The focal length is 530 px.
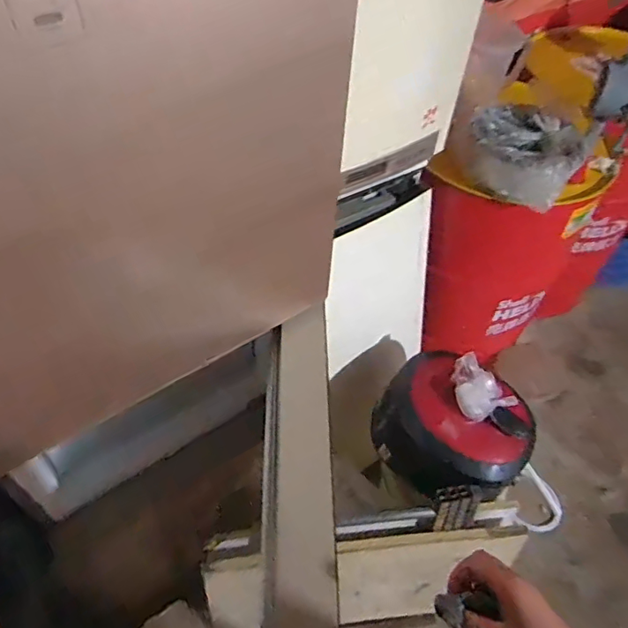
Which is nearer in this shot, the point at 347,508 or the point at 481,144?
the point at 481,144

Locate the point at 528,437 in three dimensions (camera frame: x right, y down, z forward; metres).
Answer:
(0.479, 0.274, 1.191)

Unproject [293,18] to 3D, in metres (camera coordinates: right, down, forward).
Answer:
(-0.021, -0.302, 0.547)

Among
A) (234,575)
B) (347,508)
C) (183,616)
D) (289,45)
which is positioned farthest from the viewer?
(347,508)

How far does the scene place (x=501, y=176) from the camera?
1.219 m

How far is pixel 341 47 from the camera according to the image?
1.783 ft

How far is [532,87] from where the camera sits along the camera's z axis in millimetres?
1385

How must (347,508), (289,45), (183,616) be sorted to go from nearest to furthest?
1. (289,45)
2. (183,616)
3. (347,508)

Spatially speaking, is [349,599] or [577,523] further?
[577,523]

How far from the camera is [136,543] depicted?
124.2 cm

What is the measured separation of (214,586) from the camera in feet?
3.718

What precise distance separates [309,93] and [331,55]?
5.5cm

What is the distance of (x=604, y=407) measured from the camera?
186.7 cm

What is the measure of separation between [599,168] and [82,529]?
1537mm

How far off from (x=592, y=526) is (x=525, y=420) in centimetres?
81.1

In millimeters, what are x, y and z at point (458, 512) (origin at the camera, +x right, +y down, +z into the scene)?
(309, 427, 1146)

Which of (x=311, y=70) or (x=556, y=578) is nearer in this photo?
(x=311, y=70)

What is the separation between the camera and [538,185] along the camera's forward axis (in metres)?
1.172

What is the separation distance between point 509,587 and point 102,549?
1.005 m

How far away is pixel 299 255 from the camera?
784 mm

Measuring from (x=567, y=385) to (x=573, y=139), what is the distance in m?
0.920

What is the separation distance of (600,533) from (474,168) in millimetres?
1259

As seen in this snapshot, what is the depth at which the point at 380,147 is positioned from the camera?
129.4cm
